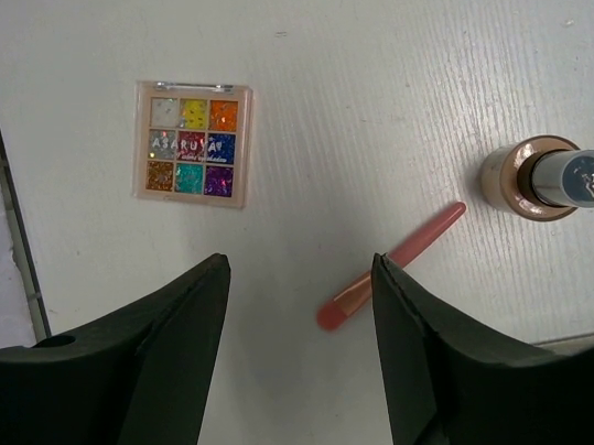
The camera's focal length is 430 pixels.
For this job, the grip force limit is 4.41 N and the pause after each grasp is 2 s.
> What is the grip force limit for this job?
4.41 N
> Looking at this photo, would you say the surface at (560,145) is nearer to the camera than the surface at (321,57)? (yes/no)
Yes
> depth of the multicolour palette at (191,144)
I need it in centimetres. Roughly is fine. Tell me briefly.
The camera is 26 centimetres from the multicolour palette at (191,144).
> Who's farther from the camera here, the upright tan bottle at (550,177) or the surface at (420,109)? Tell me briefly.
The surface at (420,109) sits farther back.
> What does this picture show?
A gripper's two black fingers are above a pale surface holding a palette of glittery colours, a reddish brush-like stick and a tan bottle with a silvery top.
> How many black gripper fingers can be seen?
There are two black gripper fingers.
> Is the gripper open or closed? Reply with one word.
Open
